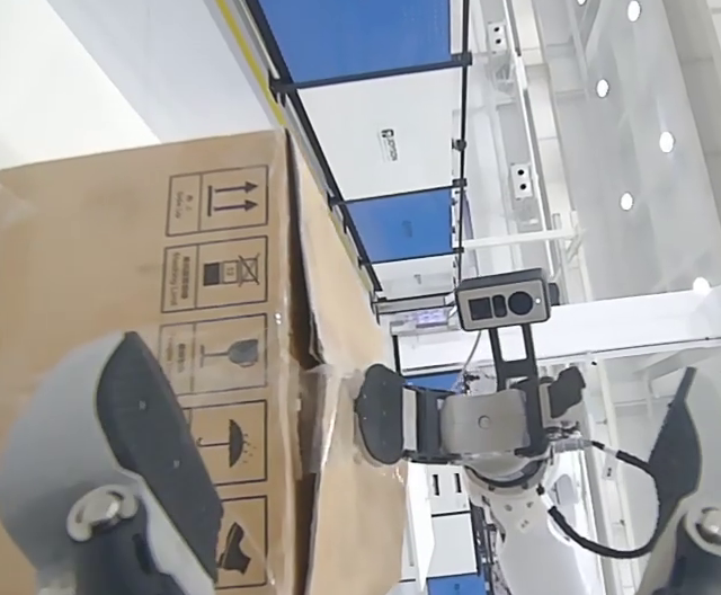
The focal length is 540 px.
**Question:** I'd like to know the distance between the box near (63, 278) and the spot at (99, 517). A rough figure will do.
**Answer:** 22 cm

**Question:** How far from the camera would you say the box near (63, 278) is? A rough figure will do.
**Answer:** 26 cm

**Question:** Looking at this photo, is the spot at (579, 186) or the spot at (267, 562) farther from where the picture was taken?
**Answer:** the spot at (579, 186)

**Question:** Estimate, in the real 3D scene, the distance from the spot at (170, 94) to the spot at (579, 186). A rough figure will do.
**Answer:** 599 cm

